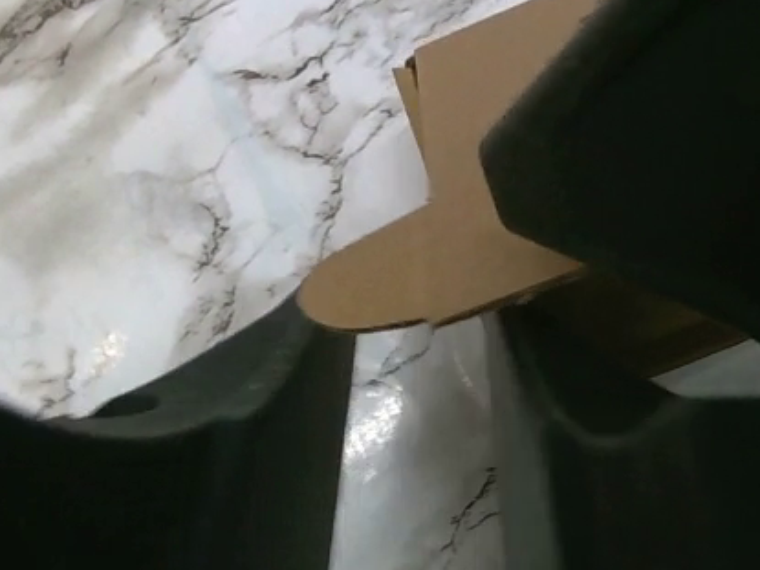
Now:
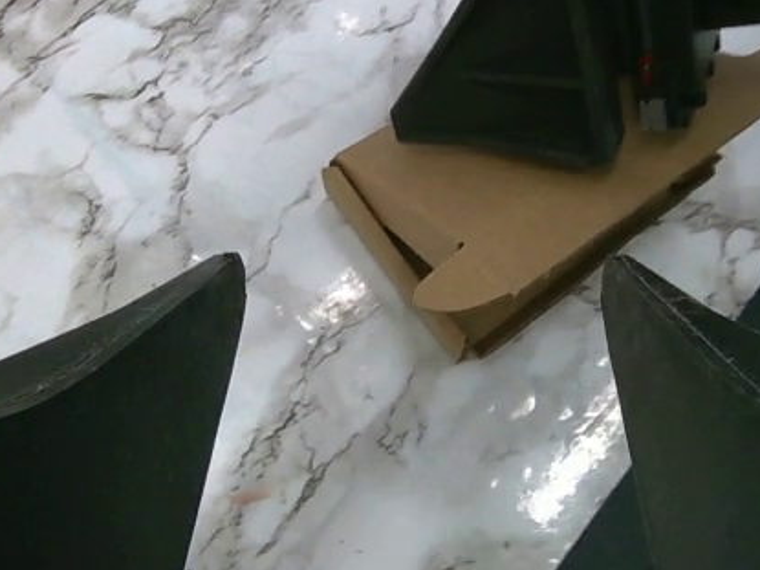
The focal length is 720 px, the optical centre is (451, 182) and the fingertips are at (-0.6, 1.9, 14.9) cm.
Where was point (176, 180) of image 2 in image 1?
[325, 203]
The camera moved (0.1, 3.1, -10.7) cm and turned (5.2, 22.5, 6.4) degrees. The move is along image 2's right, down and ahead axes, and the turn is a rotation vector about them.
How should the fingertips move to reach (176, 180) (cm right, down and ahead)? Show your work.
In image 1: (325, 203)
Lens distortion: small
Without the rotation = (325, 203) rotated by (-5.2, -22.5, -6.4) degrees = (-1, 313)
Parallax in x = -1 - 176 = -177 px
Pixels from centre = -1 - 451 = -452 px
Depth = (focal length * move right - pixels from centre * move ahead) / parallax = (720 * 0.1 - (-452) * (-10.7)) / (-177) = (72 - 4836.4) / (-177) = -4764.4 / (-177) = 26.9 cm
Right of the camera = (x - centre x) * depth / focal length = (176 - 451) * 26.9 / 720 = -10.3 cm
Down from the camera = (y - centre y) * depth / focal length = (180 - 182) * 26.9 / 720 = -0.1 cm
From the fingertips = (right, down, depth) - fingertips = (-10.3, -0.1, 26.9) - (-0.6, 1.9, 14.9) = (-9.7, -2.0, 12.0) cm
Would closing now pinch that exact spot? no
